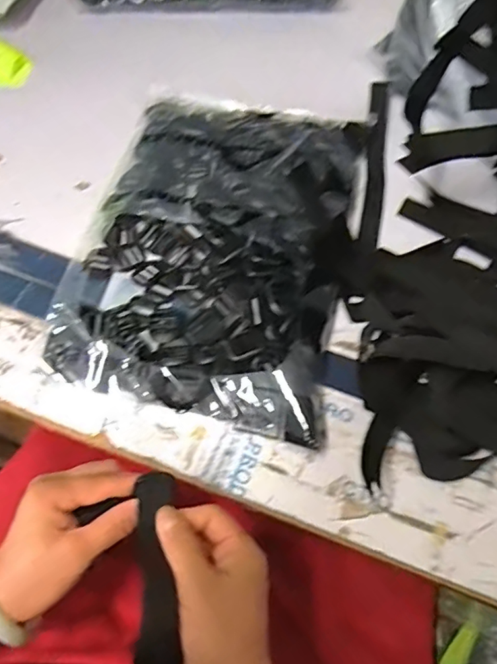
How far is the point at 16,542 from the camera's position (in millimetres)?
351

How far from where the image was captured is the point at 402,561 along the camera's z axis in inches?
16.40

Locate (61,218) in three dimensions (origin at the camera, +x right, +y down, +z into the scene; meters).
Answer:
(-0.221, -0.134, 0.592)

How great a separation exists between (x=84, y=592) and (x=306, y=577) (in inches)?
7.83

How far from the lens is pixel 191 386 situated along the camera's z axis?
1.533 ft

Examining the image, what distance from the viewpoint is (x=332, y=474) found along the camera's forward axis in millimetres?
446

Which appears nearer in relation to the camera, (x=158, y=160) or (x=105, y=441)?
(x=105, y=441)

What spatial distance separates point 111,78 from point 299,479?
0.677 m

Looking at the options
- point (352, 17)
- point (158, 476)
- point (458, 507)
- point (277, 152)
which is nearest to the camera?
point (158, 476)

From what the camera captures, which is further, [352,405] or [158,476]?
[352,405]

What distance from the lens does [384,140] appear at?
24.53 inches

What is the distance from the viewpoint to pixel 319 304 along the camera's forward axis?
1.596 feet

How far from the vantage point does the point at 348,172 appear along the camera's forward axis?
57.7cm

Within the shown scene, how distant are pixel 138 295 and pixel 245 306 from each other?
11.8 centimetres

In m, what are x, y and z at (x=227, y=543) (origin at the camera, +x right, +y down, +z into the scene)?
(-0.014, 0.144, 0.355)

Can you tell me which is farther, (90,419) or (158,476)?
(90,419)

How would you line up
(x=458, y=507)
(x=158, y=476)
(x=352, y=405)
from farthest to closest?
(x=352, y=405), (x=458, y=507), (x=158, y=476)

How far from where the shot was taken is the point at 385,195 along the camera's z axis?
58.2 centimetres

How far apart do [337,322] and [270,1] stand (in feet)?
1.676

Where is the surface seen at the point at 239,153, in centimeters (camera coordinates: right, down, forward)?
(-1.1, -20.6, 57.7)

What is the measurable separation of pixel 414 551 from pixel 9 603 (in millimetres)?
301

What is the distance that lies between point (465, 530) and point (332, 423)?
0.447 ft

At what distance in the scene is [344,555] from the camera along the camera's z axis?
1.486 feet
